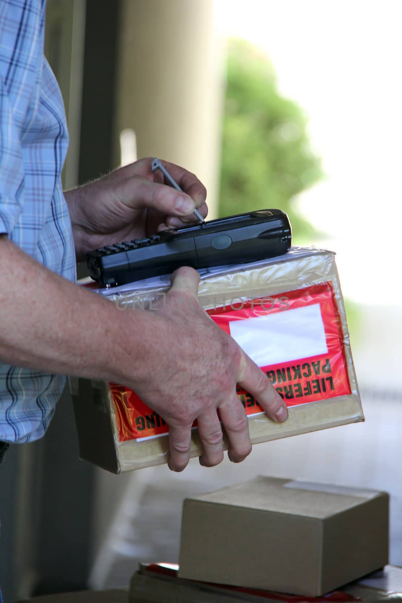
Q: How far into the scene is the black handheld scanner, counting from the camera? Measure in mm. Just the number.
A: 883
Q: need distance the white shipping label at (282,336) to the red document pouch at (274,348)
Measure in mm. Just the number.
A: 15
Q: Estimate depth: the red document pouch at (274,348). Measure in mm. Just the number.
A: 887
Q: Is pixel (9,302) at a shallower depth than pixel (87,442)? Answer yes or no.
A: Yes.
